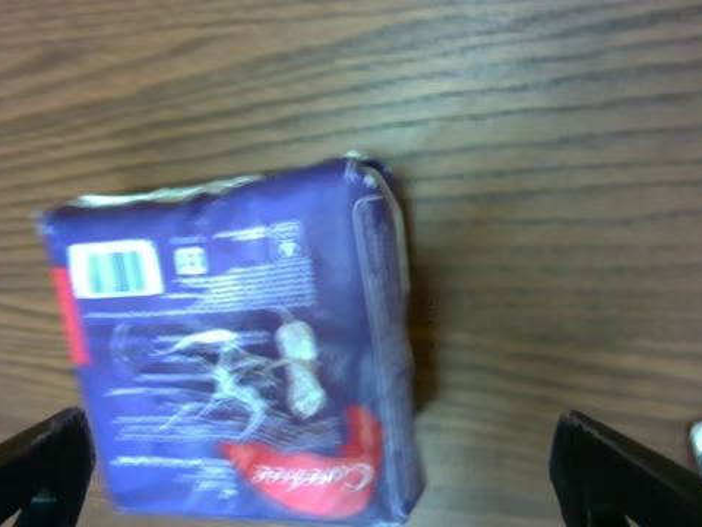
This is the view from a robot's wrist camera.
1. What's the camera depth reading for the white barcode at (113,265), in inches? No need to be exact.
6
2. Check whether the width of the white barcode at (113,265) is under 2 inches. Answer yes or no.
Yes.
